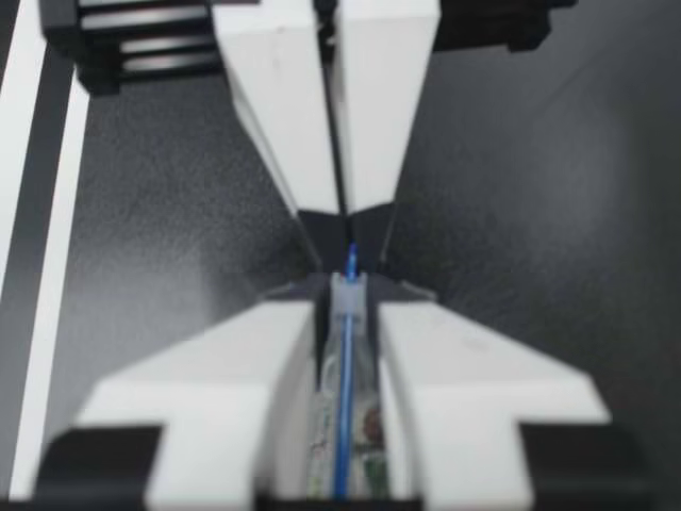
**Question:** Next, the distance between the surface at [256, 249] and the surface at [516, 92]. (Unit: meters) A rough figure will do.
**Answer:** 0.16

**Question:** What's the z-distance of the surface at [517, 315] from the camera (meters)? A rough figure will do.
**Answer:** 0.31

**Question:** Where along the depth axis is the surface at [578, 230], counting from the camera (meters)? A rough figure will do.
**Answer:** 0.33

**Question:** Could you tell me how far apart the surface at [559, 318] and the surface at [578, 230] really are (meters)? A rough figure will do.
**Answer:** 0.05

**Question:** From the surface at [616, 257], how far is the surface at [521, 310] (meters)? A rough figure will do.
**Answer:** 0.06

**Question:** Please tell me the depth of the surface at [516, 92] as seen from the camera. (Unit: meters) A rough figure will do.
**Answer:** 0.36

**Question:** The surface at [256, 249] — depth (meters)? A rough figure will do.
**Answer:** 0.32

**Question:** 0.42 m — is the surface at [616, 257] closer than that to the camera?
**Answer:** yes

